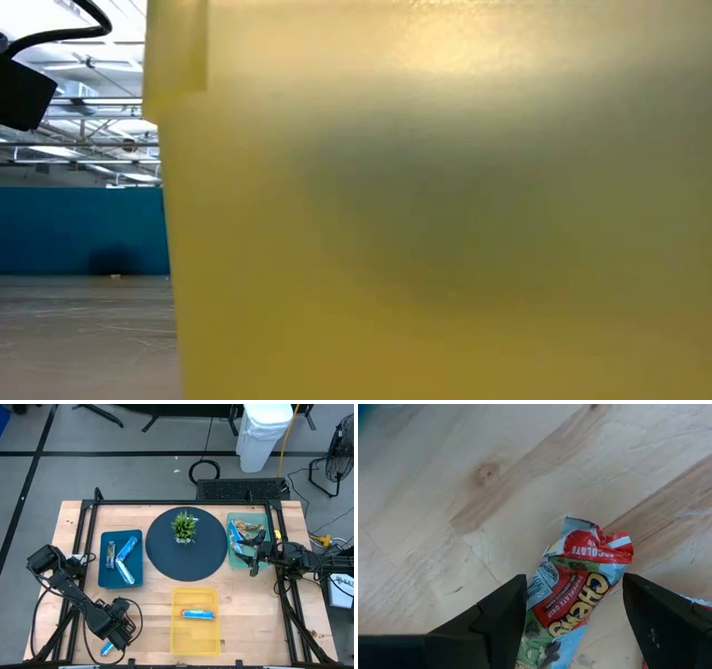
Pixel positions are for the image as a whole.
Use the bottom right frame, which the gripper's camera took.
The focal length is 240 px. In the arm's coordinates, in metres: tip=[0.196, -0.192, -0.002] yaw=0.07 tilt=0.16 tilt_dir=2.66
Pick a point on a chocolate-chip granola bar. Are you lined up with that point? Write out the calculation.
Chocolate-chip granola bar: pixel (567, 591)
Going straight down, the gripper lands at: (573, 580)
Gap right in the picture: about -0.001 m
Gap up in the picture: about 0.002 m
Picture right, in the arm's axes = (cos(yaw), sin(yaw)) = (cos(0.07), sin(0.07)) = (0.998, 0.070)
Picture up, in the arm's axes = (-sin(yaw), cos(yaw)) = (-0.070, 0.998)
Move = gap right * picture right + gap up * picture up = -0.001 * (0.998, 0.070) + 0.002 * (-0.070, 0.998) = (-0.001, 0.002) m
Goal = tip + move = (0.196, -0.192) + (-0.001, 0.002) = (0.195, -0.190) m
Distance to move = sqrt((-0.001)^2 + 0.002^2) = 0.002 m
Lined up (within 0.02 m)? 0.002 < 0.02, so yes
